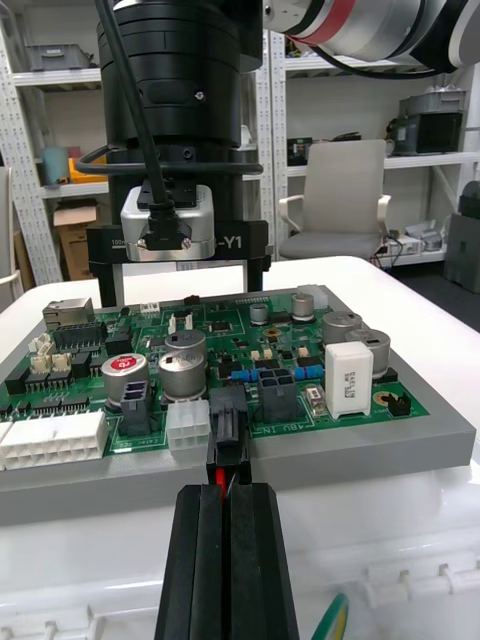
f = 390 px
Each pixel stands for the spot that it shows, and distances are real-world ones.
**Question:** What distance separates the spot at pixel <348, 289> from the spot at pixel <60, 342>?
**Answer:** 22.3 inches

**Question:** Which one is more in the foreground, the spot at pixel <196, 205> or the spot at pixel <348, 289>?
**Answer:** the spot at pixel <196, 205>

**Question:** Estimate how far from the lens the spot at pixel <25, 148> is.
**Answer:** 89.0 inches

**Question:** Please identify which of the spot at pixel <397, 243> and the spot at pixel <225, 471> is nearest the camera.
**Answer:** the spot at pixel <225, 471>

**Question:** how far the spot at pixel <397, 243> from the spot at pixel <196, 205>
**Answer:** 106.6 inches

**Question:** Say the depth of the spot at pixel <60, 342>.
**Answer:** 8.7 inches

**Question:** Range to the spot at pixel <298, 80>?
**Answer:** 104.4 inches

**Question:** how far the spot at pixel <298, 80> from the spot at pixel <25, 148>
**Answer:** 71.3 inches

